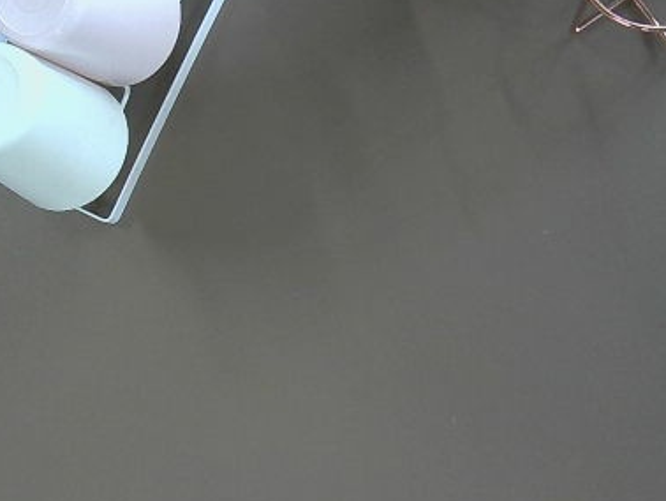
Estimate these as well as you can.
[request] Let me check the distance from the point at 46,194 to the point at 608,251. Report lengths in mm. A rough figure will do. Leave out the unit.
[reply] 326
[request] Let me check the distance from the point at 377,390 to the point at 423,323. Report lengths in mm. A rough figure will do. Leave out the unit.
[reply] 50
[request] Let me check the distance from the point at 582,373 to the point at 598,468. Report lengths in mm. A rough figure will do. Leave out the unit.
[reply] 56
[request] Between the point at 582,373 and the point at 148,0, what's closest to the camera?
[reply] point at 148,0
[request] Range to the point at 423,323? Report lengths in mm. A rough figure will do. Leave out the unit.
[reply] 510
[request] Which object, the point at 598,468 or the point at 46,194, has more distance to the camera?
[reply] point at 598,468
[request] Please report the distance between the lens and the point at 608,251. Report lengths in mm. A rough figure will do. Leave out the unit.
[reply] 503
